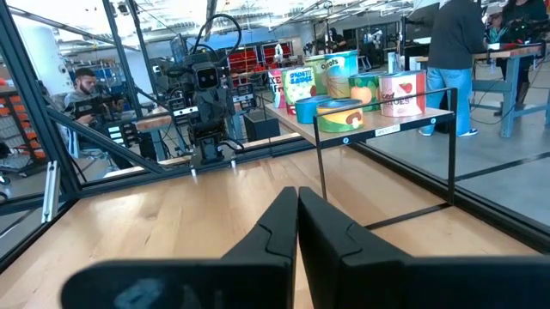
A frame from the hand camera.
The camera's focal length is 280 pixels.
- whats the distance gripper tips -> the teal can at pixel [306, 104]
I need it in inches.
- The Euclidean distance from the gripper fingertips to the teal can at pixel [306, 104] is 14 in.
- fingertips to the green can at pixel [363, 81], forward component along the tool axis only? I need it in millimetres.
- The fingertips would draw even with the green can at pixel [363, 81] after a forward move of 371 mm.
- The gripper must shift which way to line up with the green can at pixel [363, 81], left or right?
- Aligning the TCP with the green can at pixel [363, 81] requires a shift to the right.
